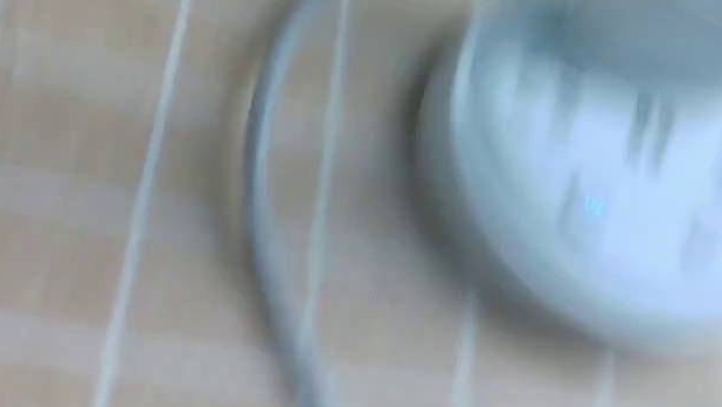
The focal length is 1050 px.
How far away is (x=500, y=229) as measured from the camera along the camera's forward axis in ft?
1.014

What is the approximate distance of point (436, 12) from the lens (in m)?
0.355

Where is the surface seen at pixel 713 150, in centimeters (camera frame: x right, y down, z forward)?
(11.5, -1.7, 33.5)

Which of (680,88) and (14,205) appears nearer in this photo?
(14,205)

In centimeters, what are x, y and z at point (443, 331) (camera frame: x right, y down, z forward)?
(2.4, 3.8, 31.4)

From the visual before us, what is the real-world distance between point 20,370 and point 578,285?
150 millimetres

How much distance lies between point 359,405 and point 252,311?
0.128 feet

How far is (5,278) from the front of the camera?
0.922 feet

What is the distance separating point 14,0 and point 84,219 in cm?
6.7

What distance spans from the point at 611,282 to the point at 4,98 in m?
0.176

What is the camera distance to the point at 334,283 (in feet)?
1.010

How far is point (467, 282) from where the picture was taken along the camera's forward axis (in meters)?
0.322

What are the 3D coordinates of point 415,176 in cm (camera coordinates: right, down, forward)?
(1.7, -0.9, 33.0)

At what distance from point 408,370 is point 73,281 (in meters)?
0.093

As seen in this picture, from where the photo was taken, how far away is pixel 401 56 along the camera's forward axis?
34.4cm

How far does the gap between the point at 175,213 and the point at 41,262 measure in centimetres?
3.6

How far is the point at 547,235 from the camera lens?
305 mm

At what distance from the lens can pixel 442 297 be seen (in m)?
0.318

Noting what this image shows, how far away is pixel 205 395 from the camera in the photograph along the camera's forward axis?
0.287 metres
